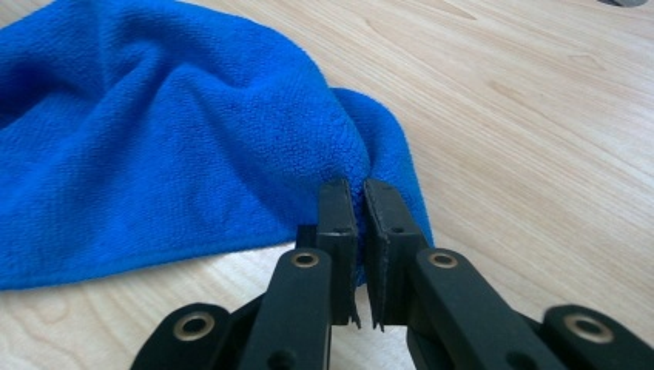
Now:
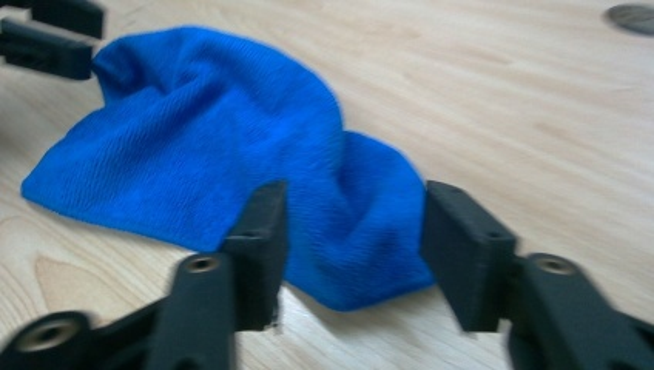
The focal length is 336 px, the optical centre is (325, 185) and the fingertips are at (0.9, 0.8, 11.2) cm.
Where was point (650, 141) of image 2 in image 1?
[592, 108]
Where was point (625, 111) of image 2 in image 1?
[576, 77]
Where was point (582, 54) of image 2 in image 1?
[547, 17]
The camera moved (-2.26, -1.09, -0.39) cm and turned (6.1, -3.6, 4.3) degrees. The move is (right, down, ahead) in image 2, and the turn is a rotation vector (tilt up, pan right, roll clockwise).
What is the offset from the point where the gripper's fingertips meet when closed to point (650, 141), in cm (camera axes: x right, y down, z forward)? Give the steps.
In image 1: (592, 108)
Lens distortion: small
With the camera's turn undone = (592, 108) rotated by (-6.1, 3.6, -4.3) degrees = (616, 121)
Parallax in x = 616 − 650 = -34 px
Pixels from centre = 616 − 325 = 291 px
Depth = (focal length × move right − pixels from centre × move ahead) / parallax = (336 × (-2.26) − 291 × (-0.39)) / (-34) = (-759.36 − (-113.49)) / (-34) = -645.87 / (-34) = 19.0 cm
Right of the camera ≈ 18.5 cm
Down from the camera ≈ -2.6 cm
From the fingertips = (right, down, depth) − fingertips = (18.5, -2.6, 19.0) − (0.9, 0.8, 11.2) = (17.6, -3.4, 7.8) cm
Would closing now pinch that exact spot? no
